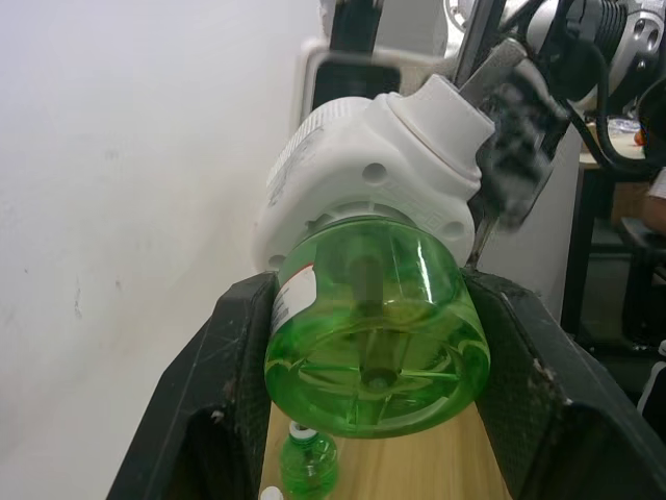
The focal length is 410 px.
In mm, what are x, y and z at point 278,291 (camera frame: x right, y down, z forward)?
(-11, 9, 84)

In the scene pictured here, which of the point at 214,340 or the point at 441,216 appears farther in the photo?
the point at 441,216

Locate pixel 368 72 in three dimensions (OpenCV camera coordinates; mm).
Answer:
(14, -69, 158)

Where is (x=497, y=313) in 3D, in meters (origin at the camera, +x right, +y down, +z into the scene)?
(0.029, 0.011, 0.072)

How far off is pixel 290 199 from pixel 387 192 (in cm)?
2.2

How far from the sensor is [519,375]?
0.064 meters

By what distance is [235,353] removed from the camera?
0.063 m

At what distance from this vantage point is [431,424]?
81 mm

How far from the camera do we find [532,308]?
71mm

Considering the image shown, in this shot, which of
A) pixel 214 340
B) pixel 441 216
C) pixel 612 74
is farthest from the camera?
pixel 612 74

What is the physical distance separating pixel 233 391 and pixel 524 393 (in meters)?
0.044

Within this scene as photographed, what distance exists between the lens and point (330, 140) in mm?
94

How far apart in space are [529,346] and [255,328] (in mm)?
45

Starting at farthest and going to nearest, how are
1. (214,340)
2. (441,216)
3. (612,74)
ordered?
1. (612,74)
2. (441,216)
3. (214,340)

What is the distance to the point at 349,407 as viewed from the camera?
7.8 centimetres

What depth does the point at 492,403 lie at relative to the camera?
0.075m

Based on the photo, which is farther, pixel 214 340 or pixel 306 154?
pixel 306 154

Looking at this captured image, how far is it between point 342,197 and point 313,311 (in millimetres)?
32

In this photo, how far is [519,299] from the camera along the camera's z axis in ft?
0.239

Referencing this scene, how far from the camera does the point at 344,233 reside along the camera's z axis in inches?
3.24

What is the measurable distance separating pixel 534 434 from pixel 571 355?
1.3 centimetres

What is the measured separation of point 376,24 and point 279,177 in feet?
0.288

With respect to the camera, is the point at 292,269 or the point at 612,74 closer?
the point at 292,269
